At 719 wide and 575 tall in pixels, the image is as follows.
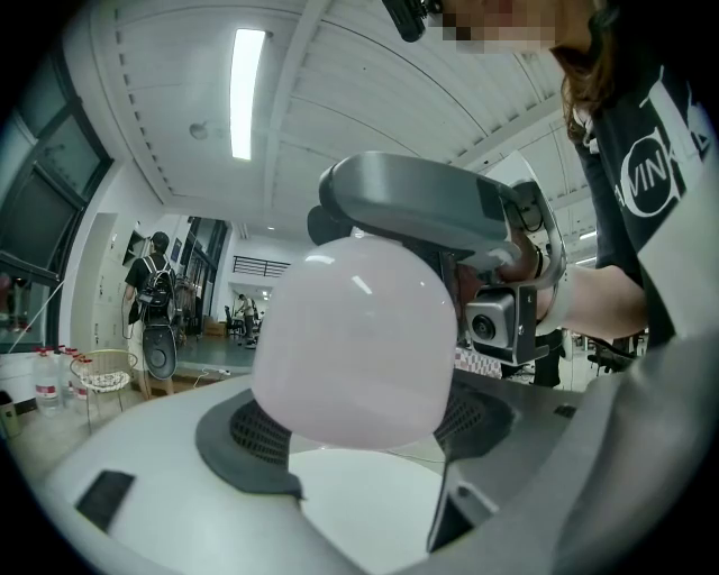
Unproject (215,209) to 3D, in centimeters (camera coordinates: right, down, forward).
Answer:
(-241.0, -127.8, 216.9)

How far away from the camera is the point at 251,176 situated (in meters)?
1.837

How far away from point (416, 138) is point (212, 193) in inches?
118.01

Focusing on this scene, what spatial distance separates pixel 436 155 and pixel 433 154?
0.146ft

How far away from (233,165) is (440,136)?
8.169 feet

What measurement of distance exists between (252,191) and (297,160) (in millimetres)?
961

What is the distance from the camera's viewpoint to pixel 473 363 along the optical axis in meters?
1.502

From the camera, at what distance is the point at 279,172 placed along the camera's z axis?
72.87 inches

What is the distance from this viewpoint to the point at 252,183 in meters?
1.958

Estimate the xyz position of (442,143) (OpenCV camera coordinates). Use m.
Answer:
(0.894, -1.559, 1.411)

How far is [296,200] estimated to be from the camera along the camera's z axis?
2.433 meters

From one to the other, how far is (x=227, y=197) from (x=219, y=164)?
701mm

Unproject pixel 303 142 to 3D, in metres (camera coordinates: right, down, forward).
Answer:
(-0.609, -1.568, 1.464)

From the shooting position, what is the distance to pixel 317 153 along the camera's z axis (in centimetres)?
162.4

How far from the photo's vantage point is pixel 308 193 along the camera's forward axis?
230.3 cm

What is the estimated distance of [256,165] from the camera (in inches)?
65.97

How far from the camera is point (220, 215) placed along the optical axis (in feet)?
7.347
